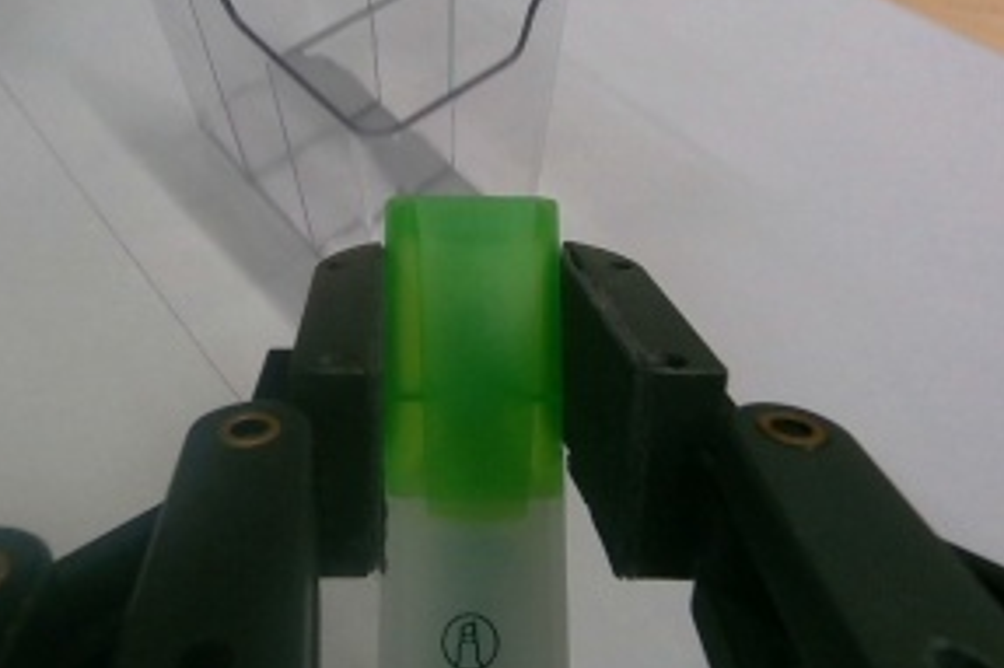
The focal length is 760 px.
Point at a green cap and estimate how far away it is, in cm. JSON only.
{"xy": [470, 246], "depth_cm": 8.8}
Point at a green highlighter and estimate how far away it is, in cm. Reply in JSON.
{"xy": [474, 508], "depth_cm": 7.9}
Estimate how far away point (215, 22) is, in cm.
20.0
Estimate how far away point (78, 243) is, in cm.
26.0
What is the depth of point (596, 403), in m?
0.079
